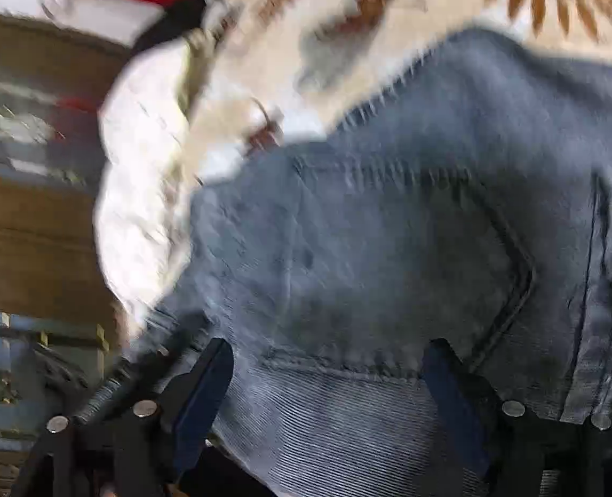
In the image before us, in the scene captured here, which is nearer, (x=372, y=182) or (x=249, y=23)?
(x=372, y=182)

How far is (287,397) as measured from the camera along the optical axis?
0.15 metres

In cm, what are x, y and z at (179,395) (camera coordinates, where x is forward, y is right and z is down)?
(7.9, -3.5, 4.0)

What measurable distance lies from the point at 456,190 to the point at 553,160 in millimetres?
44

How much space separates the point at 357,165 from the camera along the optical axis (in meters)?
0.17

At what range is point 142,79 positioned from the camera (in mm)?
453

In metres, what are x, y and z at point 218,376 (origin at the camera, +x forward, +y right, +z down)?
(0.095, -0.028, 0.040)

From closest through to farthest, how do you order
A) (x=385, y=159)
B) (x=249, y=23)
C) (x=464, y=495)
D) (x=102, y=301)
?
(x=464, y=495) < (x=385, y=159) < (x=249, y=23) < (x=102, y=301)

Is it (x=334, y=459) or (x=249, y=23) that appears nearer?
(x=334, y=459)

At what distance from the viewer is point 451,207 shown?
126 millimetres

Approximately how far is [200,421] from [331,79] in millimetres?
221

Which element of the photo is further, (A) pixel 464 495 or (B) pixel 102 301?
(B) pixel 102 301

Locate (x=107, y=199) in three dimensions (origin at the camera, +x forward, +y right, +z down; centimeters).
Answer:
(51.0, -35.8, -8.9)

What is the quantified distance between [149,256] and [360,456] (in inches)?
14.52

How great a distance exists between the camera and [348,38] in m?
0.21

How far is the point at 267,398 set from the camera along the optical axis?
0.526ft

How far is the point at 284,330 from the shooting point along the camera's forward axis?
0.17m

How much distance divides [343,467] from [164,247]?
34.2 centimetres

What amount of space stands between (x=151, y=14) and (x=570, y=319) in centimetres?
140.9

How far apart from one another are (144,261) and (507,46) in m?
0.43

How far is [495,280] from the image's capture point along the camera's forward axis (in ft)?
0.35

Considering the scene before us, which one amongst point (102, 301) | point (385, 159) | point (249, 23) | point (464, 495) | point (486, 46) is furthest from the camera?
point (102, 301)

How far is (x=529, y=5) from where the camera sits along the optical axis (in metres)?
0.11
